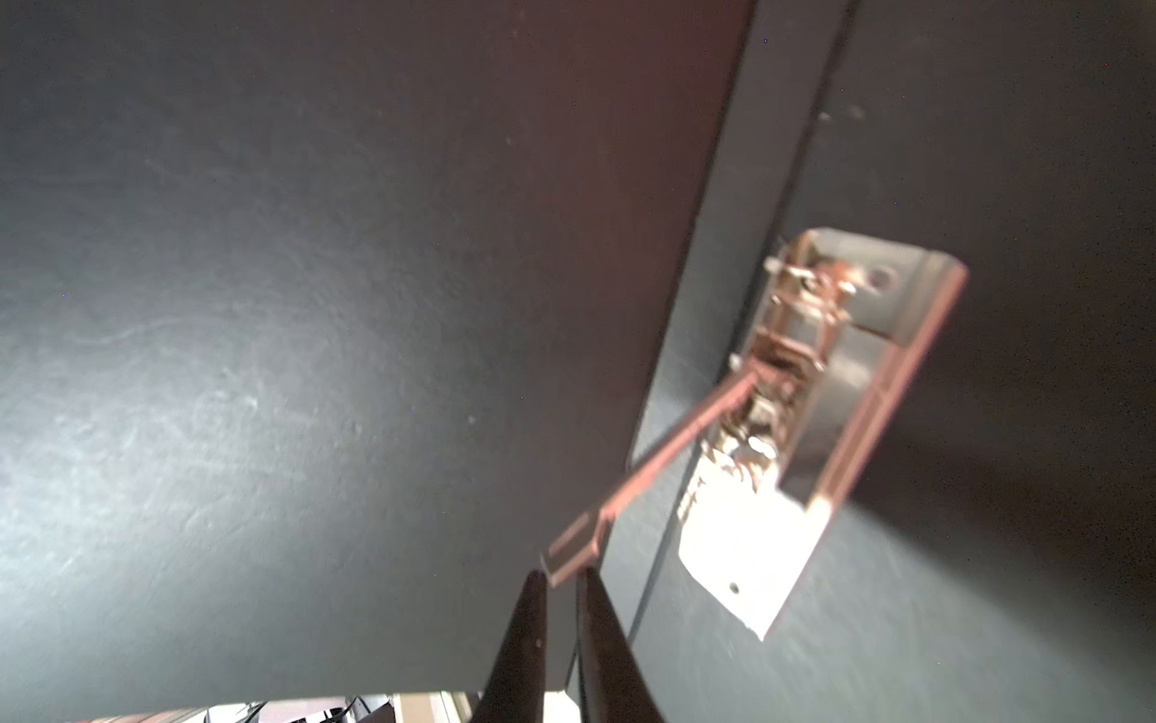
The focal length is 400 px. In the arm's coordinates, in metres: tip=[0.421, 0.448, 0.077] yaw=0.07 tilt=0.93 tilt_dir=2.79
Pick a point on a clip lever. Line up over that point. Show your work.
Clip lever: at (663, 456)
Going straight down, the gripper lands at: (684, 513)
Gap right in the picture ≈ 0.003 m
Gap up in the picture ≈ 0.022 m
Picture right, in the arm's axes = (cos(yaw), sin(yaw)) = (cos(0.07), sin(0.07)) = (0.998, 0.070)
Picture up, in the arm's axes = (-sin(yaw), cos(yaw)) = (-0.070, 0.998)
Move = gap right × picture right + gap up × picture up = 0.003 × (0.998, 0.070) + 0.022 × (-0.070, 0.998) = (0.001, 0.022) m
New position = tip + move = (0.421, 0.448) + (0.001, 0.022) = (0.422, 0.470) m
Distance to move = √(0.001² + 0.022²) = 0.022 m
Lined up already (within 0.02 m)? 0.022 ≥ 0.02, so no
